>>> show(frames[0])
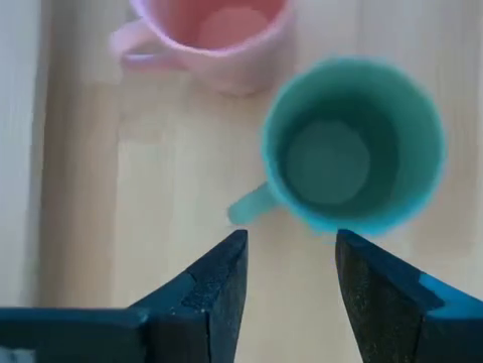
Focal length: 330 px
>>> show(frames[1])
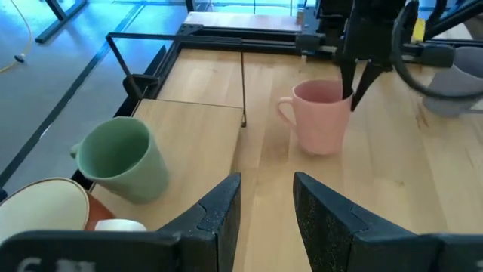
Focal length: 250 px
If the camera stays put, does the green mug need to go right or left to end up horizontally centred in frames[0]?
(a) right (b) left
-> b
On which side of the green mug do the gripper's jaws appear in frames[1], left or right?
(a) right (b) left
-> a
